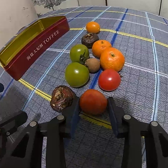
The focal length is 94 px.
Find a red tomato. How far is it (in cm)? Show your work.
Pixel: (109, 80)
Edges: (99, 75), (119, 85)
Size in the image = √((119 - 99)² + (85 - 75)²) = 22 px
True size ≈ 3.0 cm
Distance = focal length · true size / size in the image = 94 · 3.0 / 22 = 12.8 cm
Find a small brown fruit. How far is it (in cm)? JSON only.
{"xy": [93, 64], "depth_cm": 14.3}
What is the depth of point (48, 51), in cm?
22.0
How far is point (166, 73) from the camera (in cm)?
13.8
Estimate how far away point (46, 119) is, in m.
0.118
